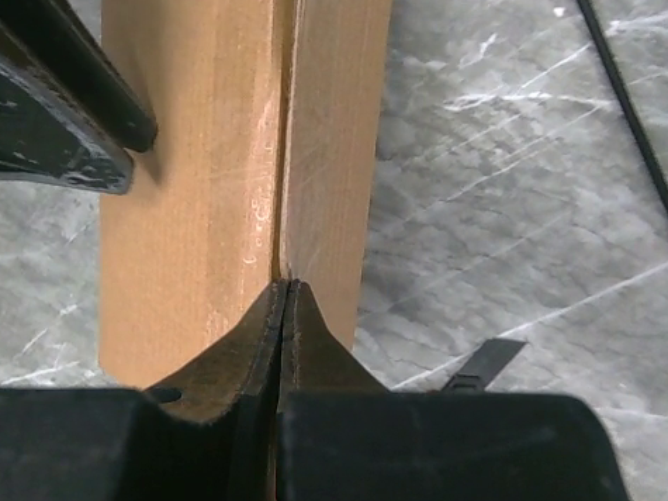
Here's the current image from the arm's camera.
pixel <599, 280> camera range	266 millimetres.
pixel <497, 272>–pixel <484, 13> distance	118 millimetres.
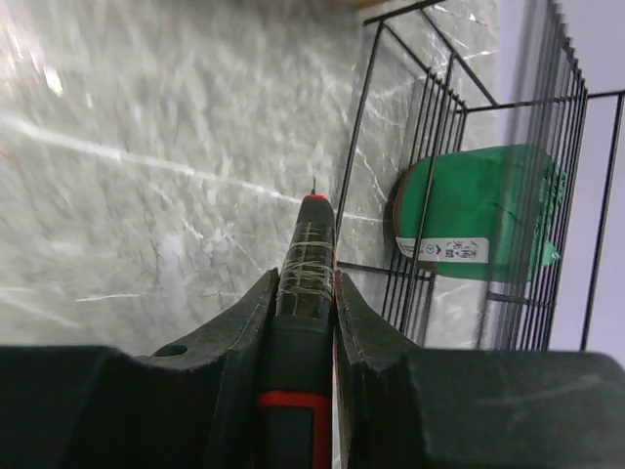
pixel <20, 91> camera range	167 millimetres.
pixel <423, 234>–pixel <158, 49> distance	245 millimetres.
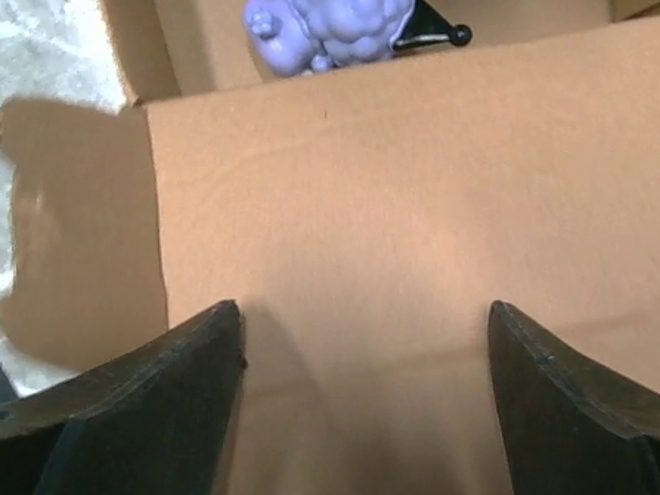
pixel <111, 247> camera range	147 millimetres.
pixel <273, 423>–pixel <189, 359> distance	43 millimetres.
